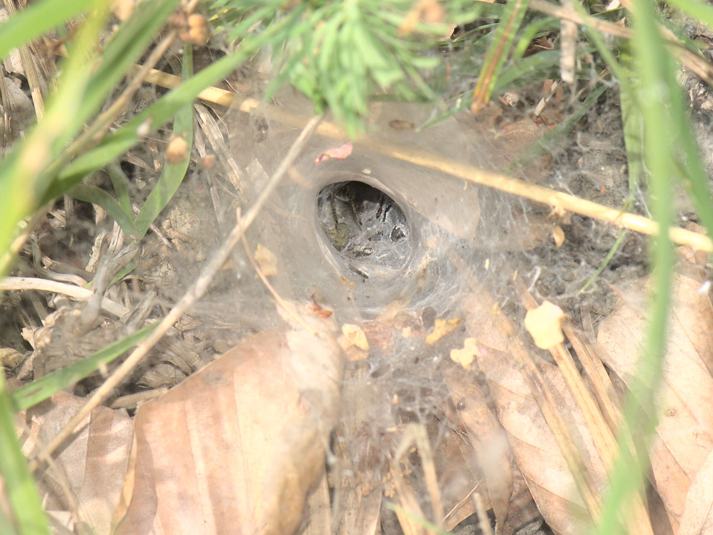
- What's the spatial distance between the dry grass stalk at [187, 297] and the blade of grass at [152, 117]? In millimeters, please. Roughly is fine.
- About 35 mm.
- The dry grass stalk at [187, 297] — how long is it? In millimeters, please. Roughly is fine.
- About 90 mm.
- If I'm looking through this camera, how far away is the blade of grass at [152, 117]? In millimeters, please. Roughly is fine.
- About 109 mm.
